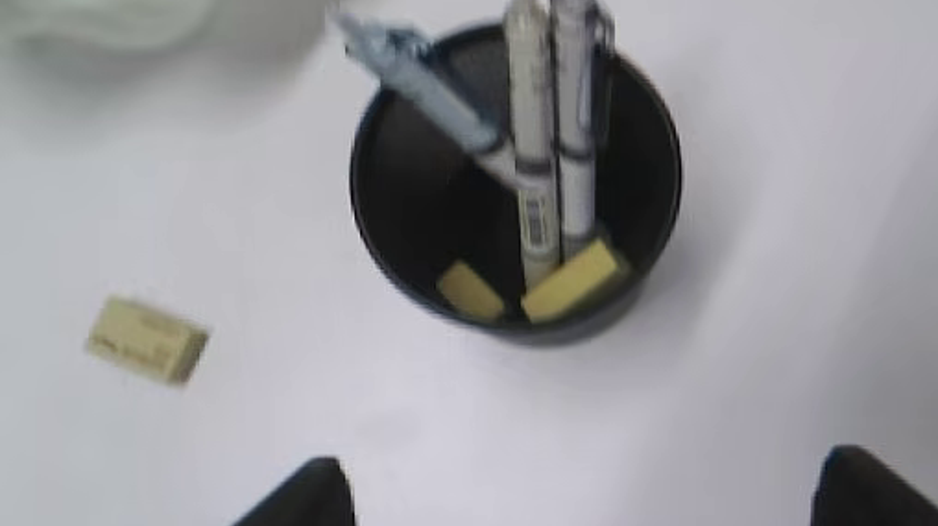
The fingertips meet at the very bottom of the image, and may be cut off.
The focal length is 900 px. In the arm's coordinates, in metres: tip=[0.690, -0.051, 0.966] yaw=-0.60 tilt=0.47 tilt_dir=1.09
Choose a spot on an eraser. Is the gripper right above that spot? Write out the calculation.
Eraser: at (144, 340)
Spot straight below the gripper: (608, 428)
Error right in the picture ≈ -0.155 m
Error up in the picture ≈ 0.031 m
Picture right, in the arm's axes = (cos(yaw), sin(yaw)) = (cos(-0.60), sin(-0.60)) = (0.825, -0.565)
Picture up, in the arm's axes = (-sin(yaw), cos(yaw)) = (0.565, 0.825)
Move = error right · picture right + error up · picture up = -0.155 · (0.825, -0.565) + 0.031 · (0.565, 0.825) = (-0.110, 0.113) m
Goal = tip + move = (0.690, -0.051) + (-0.110, 0.113) = (0.580, 0.062) m
Distance to move = √((-0.110)² + 0.113²) = 0.158 m
Lined up (within 0.02 m)? 0.158 ≥ 0.02, so no
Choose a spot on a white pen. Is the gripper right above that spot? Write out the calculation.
White pen: at (527, 21)
Spot straight below the gripper: (608, 428)
Error right in the picture ≈ -0.015 m
Error up in the picture ≈ 0.099 m
Picture right, in the arm's axes = (cos(yaw), sin(yaw)) = (cos(-0.60), sin(-0.60)) = (0.825, -0.565)
Picture up, in the arm's axes = (-sin(yaw), cos(yaw)) = (0.565, 0.825)
Move = error right · picture right + error up · picture up = -0.015 · (0.825, -0.565) + 0.099 · (0.565, 0.825) = (0.044, 0.090) m
Goal = tip + move = (0.690, -0.051) + (0.044, 0.090) = (0.734, 0.039) m
Distance to move = √(0.044² + 0.090²) = 0.100 m
Lined up (within 0.02 m)? 0.100 ≥ 0.02, so no
